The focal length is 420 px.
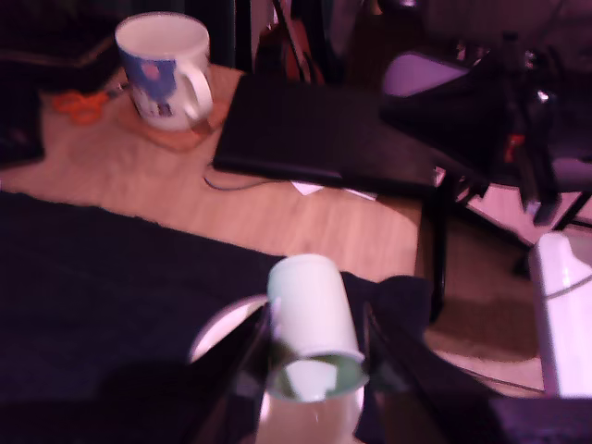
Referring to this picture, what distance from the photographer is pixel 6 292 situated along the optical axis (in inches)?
10.42

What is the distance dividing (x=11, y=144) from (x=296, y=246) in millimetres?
259

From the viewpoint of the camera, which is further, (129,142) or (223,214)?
(129,142)

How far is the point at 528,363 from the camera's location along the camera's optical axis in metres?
1.145

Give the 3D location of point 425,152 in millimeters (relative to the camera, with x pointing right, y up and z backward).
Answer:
(123, 72, -406)

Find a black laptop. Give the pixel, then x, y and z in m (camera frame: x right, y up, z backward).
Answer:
[325,129], at (0.026, 0.095, -0.412)

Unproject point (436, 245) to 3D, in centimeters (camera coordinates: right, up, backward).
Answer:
(41.2, -6.0, -125.5)

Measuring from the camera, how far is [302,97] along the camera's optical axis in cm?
43.7

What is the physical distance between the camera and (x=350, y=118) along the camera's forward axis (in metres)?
0.425

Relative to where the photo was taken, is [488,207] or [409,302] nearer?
[409,302]

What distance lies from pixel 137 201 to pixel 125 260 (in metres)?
0.075

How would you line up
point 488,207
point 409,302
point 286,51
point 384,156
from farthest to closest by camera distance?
point 488,207, point 286,51, point 384,156, point 409,302

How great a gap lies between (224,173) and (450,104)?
0.686 ft

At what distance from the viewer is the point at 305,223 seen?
361mm

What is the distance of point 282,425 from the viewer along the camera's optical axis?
0.196 m

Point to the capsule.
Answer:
[310, 314]

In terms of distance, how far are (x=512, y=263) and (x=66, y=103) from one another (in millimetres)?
1337

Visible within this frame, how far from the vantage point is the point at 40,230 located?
0.296 meters

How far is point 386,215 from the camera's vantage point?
37.7 centimetres
